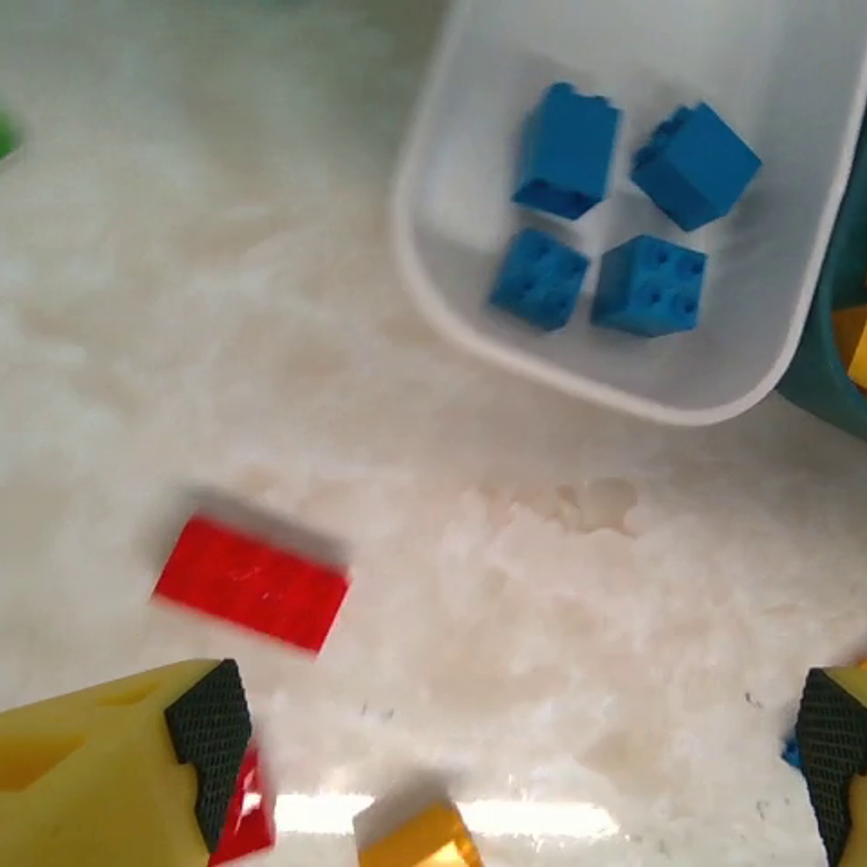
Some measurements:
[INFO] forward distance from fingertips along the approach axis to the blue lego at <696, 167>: 24.9cm
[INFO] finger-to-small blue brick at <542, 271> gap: 22.1cm
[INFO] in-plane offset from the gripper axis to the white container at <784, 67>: 12.3cm right and 8.4cm up
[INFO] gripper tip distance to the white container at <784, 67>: 34.1cm
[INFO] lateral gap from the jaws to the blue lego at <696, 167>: 7.3cm right
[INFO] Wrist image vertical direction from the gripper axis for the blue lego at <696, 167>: Up
